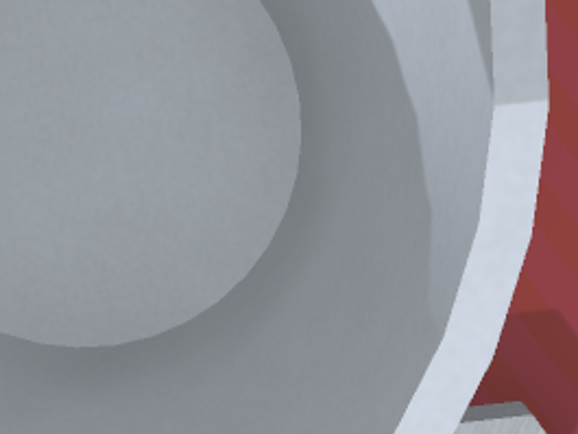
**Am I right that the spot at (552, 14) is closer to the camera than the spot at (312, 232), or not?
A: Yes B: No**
B

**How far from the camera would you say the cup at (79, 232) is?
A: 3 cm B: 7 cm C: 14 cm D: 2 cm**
C

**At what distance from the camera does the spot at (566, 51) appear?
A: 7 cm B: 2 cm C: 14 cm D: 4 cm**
C

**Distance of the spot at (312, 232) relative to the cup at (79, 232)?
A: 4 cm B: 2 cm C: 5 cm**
A

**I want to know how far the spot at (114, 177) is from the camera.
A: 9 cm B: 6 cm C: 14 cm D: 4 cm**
C

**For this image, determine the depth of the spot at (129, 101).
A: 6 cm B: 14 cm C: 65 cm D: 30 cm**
B

